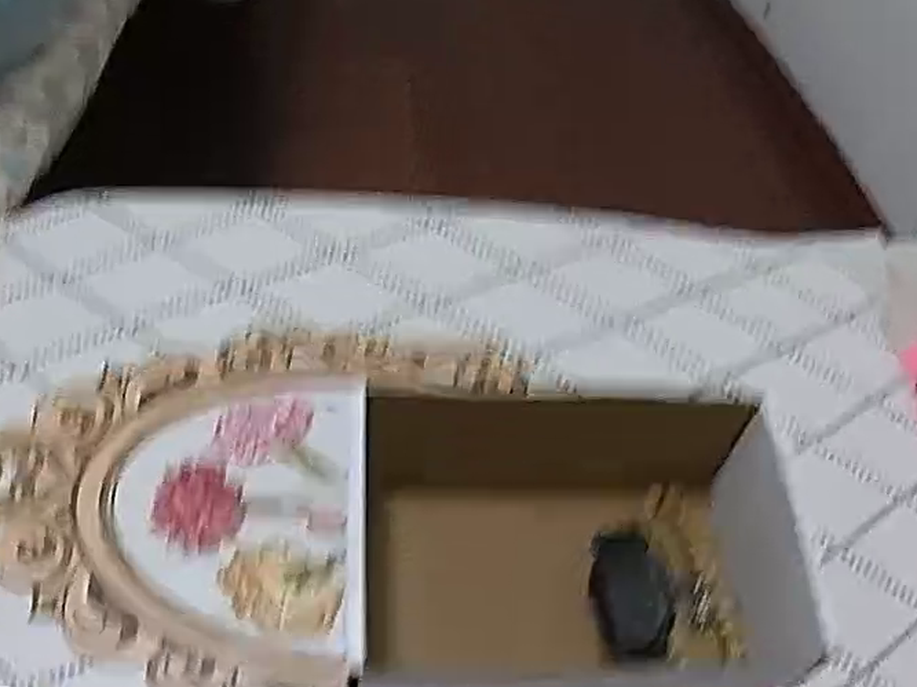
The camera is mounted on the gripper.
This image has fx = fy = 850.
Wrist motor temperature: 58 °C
Question: Give an estimate of the distance between the open white cardboard box at x=788, y=540 and the object at x=632, y=591. Give it in millimeters. Leave out the unit.
Answer: 73

Question: Let's figure out how wide the object at x=632, y=591 is. Give it in millimeters. Leave out the unit.
Answer: 34

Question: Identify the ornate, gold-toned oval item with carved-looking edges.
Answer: It is a decorative frame.

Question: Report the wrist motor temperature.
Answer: 58 °C

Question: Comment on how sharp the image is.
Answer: The image is blurry, with visible motion smearing.

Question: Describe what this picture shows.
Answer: An open box with a dark object and something gold-colored inside sits beside an ornate oval frame with a floral picture, on a white surface with a gray diamond pattern.

